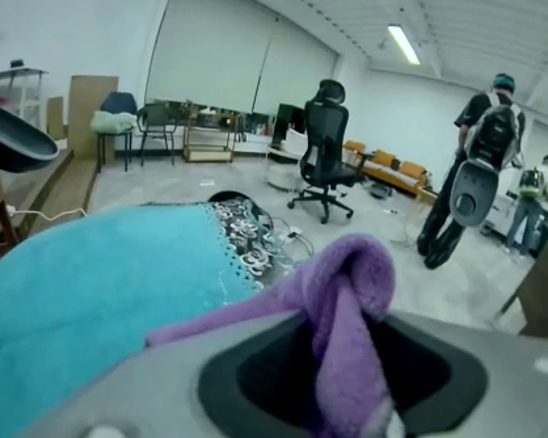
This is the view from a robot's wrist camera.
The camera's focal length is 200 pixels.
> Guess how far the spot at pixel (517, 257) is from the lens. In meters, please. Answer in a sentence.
Its depth is about 1.61 metres.
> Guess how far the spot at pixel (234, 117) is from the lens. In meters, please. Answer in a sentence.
Its depth is about 2.87 metres.
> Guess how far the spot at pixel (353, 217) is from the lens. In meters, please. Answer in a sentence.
Its depth is about 2.02 metres.
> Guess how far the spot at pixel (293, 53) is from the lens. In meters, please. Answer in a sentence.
Its depth is about 3.07 metres.
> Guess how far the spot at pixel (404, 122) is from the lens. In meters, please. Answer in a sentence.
Its depth is about 3.50 metres.
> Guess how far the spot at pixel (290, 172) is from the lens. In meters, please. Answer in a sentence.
Its depth is about 2.26 metres.
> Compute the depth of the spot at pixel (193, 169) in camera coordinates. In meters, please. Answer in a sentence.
It's about 2.46 metres away.
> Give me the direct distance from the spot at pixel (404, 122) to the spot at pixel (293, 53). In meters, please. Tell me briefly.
Looks like 2.82 metres.
